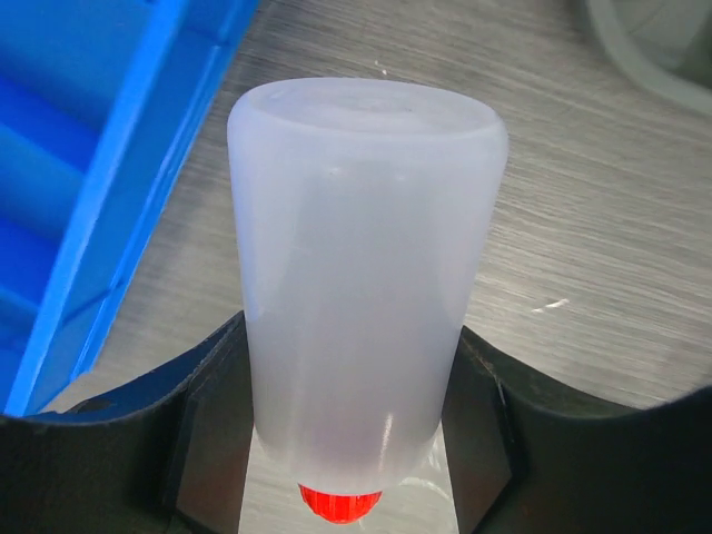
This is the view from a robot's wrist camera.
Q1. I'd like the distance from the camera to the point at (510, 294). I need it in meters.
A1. 0.277 meters.

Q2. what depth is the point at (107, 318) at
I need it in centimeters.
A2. 28.3 centimeters.

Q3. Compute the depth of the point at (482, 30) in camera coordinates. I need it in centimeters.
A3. 22.8 centimeters.

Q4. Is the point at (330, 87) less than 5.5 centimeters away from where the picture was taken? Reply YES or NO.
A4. NO.

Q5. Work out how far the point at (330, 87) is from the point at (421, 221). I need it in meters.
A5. 0.048 meters.

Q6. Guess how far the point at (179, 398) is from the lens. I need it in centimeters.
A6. 7.9 centimeters.

